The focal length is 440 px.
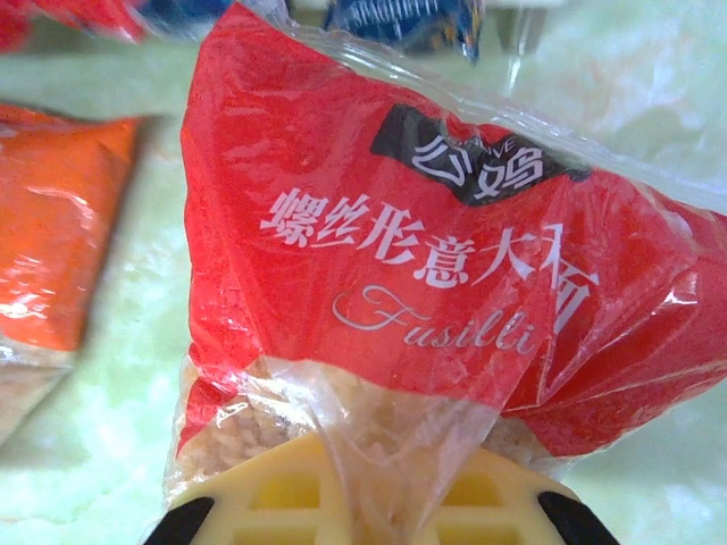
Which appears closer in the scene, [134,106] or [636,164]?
[636,164]

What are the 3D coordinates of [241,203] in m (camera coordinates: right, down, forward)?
(-0.027, -0.015, 0.097)

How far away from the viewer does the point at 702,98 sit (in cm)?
25.7

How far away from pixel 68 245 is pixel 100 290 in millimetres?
39

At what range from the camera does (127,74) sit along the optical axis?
1.061ft

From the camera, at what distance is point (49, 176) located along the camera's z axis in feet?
0.852

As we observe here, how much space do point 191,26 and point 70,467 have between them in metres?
0.265

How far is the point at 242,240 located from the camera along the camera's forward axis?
0.303ft

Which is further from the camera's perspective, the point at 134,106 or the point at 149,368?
the point at 134,106

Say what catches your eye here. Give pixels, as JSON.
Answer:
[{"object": "red bag", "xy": [432, 261]}]

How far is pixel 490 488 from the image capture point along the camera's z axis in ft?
0.212

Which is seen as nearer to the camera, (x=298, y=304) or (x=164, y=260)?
(x=298, y=304)

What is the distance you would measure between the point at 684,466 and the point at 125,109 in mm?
411

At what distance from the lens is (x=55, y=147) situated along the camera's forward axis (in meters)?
0.263

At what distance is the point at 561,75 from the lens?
273 mm

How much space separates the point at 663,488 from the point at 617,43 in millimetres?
256

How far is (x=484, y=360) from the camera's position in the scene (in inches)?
3.07

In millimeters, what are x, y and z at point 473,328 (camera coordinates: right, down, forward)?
(19, 10, 80)
